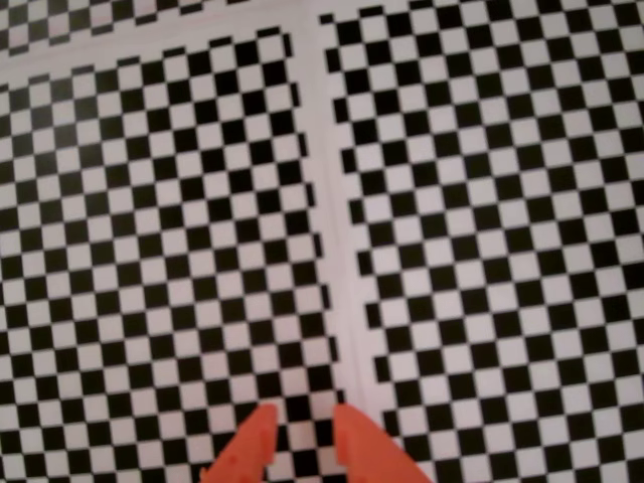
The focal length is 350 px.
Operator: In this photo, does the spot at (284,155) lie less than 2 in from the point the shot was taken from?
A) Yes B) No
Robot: B
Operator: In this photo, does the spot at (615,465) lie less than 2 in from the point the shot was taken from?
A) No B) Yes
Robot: A
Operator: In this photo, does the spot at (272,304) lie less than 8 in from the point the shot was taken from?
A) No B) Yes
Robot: B
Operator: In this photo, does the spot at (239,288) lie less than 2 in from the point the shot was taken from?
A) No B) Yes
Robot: A
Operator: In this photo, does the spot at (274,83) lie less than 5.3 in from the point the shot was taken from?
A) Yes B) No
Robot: A
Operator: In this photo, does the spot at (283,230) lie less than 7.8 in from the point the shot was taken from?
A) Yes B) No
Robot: A
